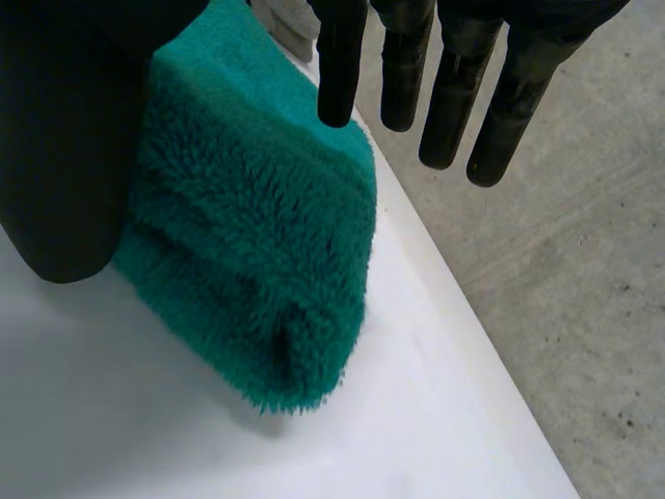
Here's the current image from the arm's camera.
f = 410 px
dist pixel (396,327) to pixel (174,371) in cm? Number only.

16.9

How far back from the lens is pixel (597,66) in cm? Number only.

51.0

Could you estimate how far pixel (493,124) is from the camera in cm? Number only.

12.7

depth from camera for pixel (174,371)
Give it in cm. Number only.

11.2

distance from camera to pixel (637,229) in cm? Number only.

43.8

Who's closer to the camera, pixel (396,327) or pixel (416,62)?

pixel (416,62)

